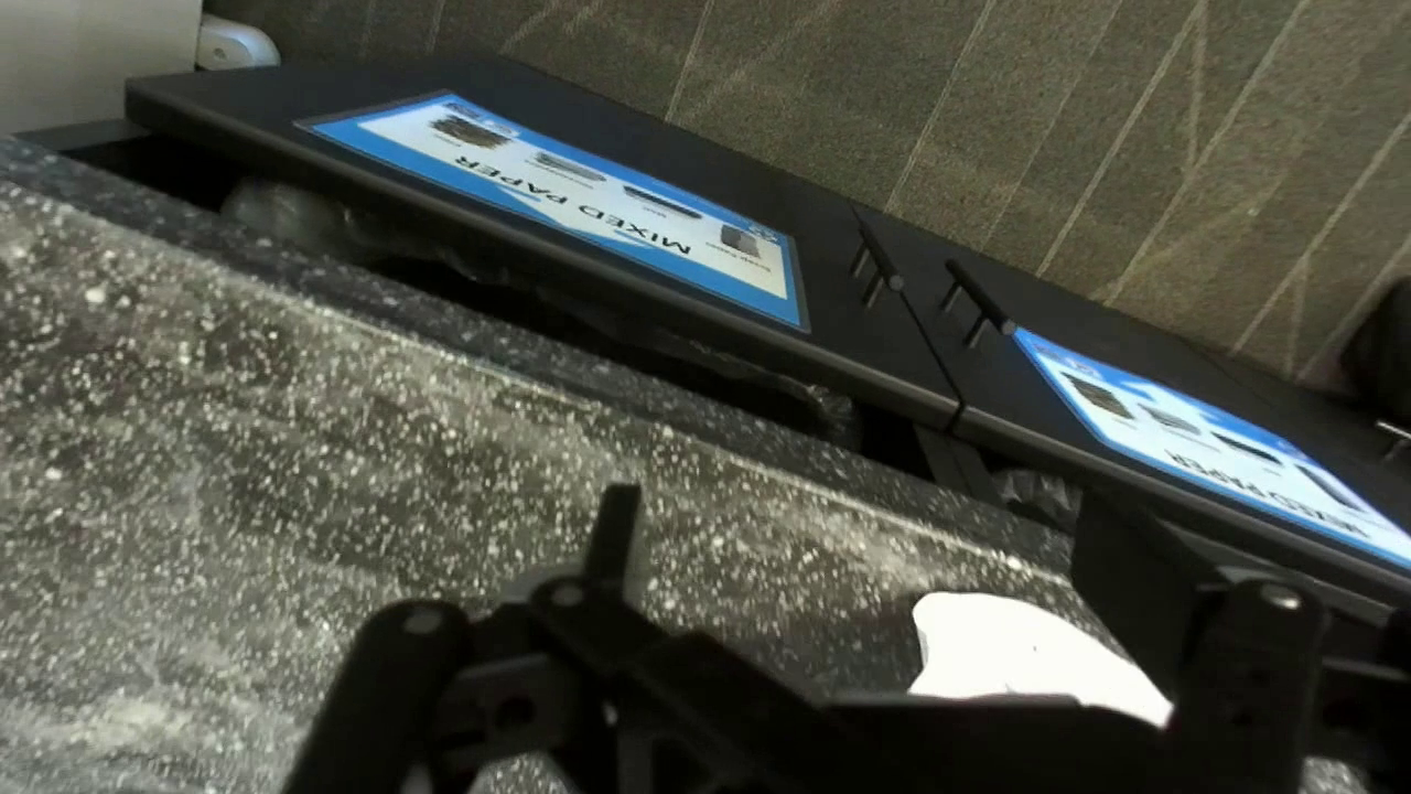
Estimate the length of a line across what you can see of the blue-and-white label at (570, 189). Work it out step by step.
Real span ≈ 28.7 cm
Endpoints: (375, 111), (797, 280)
Span in the image = sqrt((797 - 375)^2 + (280 - 111)^2) = 455 px
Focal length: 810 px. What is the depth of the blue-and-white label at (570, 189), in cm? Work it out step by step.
Depth = focal length * real span / span in the image = 810 * 28.7 / 455 = 51.1 cm
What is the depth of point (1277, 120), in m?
0.991
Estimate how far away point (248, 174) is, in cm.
42.2
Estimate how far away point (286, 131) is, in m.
0.412
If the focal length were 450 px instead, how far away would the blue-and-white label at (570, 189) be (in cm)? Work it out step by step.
Depth = focal length * real span / span in the image = 450 * 28.7 / 455 = 28.4 cm
